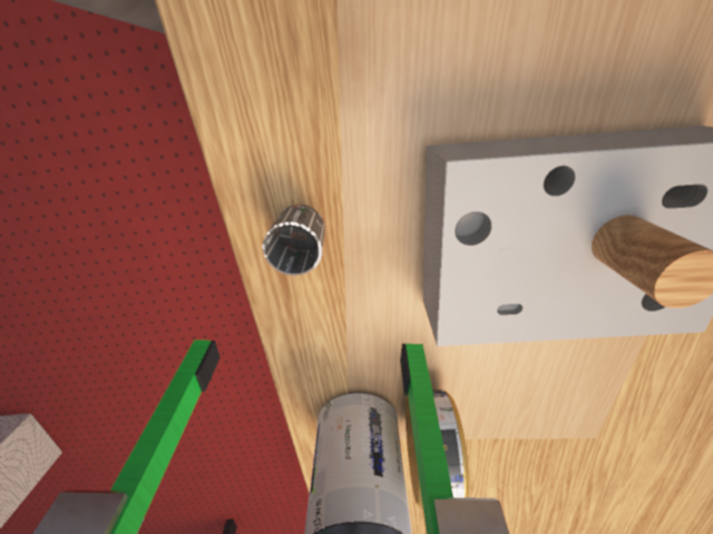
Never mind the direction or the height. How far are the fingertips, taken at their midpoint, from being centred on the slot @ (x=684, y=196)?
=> 7 inches
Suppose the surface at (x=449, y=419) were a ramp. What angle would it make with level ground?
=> 79 degrees
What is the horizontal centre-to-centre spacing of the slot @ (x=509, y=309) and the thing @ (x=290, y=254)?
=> 5 inches
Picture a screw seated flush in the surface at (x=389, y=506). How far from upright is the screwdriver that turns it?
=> 90 degrees
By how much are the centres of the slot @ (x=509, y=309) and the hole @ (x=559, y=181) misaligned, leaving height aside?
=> 3 inches
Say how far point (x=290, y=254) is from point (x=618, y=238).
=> 7 inches
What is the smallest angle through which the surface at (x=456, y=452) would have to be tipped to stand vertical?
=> 39 degrees
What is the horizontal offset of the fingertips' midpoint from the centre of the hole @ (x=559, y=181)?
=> 5 inches
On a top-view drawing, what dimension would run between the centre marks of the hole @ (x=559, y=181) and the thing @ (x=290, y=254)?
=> 6 inches
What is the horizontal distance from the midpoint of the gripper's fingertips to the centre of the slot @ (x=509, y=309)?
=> 4 inches
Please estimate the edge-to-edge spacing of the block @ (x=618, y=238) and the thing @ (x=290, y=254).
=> 3 inches
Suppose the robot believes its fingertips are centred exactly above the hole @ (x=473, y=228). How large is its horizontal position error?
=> 3 inches
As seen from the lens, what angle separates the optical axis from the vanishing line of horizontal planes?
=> 62 degrees
